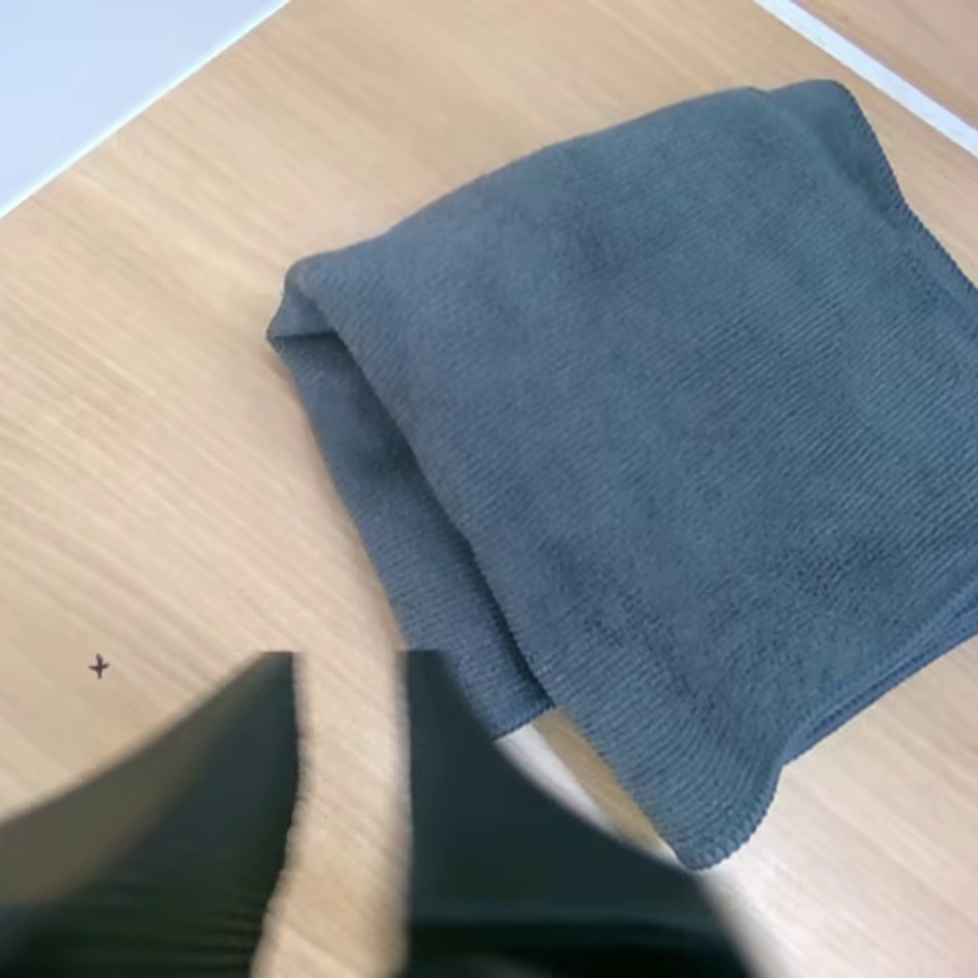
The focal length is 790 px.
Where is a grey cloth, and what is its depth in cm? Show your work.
Location: (691, 449)
Endpoints: (487, 175), (873, 700)
Size in the image = sqrt((873 - 487)**2 + (700 - 175)**2) = 652 px
True size ~ 17.8 cm
Depth = focal length * true size / size in the image = 790 * 17.8 / 652 = 21.6 cm
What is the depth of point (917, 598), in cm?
21.1
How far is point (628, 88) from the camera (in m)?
0.285
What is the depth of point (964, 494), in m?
0.220
